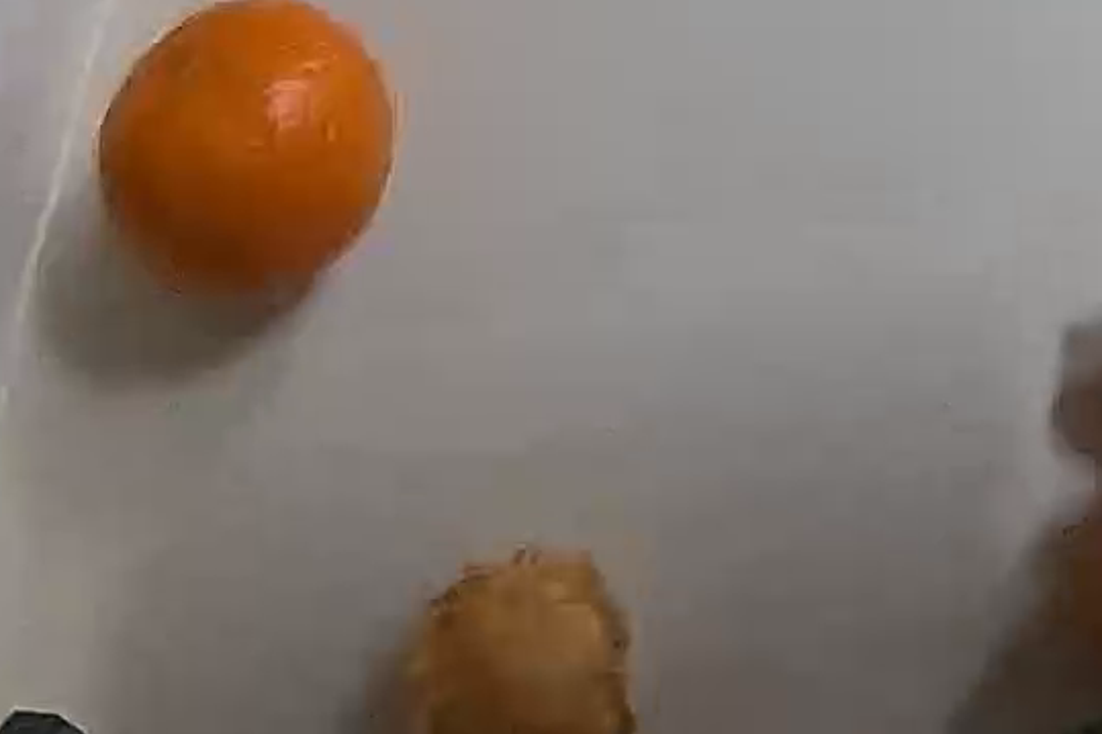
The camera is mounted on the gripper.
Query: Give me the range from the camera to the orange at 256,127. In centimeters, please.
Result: about 13.7 cm
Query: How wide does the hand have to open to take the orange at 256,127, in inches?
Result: about 1.4 in
